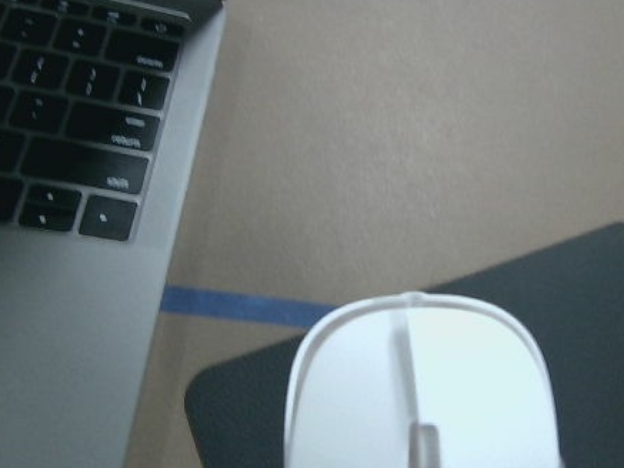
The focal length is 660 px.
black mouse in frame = False
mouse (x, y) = <420, 425>
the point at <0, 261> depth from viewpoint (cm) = 23
